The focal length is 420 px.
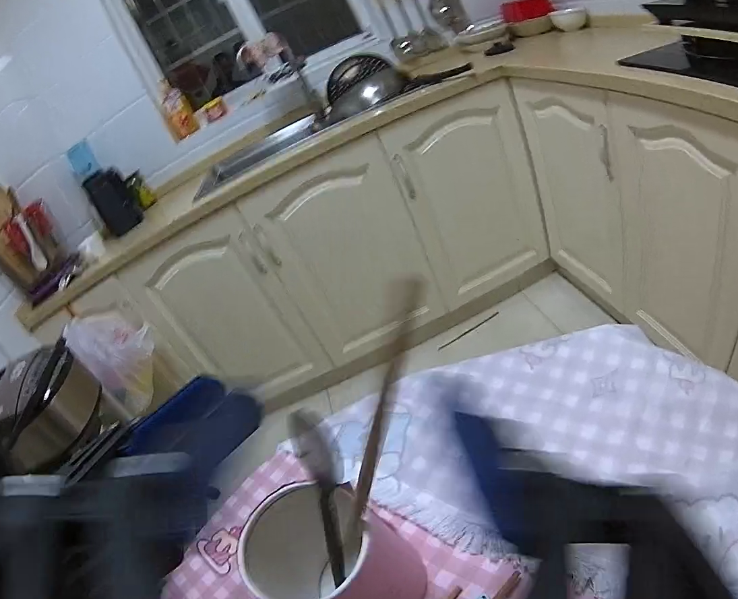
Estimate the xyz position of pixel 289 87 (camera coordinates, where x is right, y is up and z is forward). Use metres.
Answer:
(-0.302, 0.823, 1.448)

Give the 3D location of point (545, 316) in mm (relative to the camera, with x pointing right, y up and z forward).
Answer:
(598, -62, 1323)

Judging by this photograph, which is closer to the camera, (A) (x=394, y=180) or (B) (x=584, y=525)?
(B) (x=584, y=525)

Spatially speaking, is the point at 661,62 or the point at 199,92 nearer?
the point at 661,62

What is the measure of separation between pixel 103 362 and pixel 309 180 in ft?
2.60

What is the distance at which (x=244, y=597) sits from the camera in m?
0.27

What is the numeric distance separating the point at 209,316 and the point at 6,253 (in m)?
0.75

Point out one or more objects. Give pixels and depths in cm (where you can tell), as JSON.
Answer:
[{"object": "pink cup", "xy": [383, 573], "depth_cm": 19.1}, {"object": "dark metal spork", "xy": [321, 476]}, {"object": "pink checked cloth", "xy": [457, 563], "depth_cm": 24.6}, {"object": "wooden chopstick", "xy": [384, 402]}]

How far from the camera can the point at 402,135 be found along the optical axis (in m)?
1.07

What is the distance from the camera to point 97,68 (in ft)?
3.82

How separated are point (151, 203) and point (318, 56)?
0.88 meters

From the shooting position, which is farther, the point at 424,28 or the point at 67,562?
the point at 424,28

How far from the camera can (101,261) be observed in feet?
3.55

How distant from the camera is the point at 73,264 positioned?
1.13 metres

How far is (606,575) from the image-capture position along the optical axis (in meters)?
0.19

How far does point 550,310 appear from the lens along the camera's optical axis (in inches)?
52.51

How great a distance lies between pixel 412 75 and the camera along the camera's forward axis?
1207 millimetres

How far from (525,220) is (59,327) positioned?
1591mm
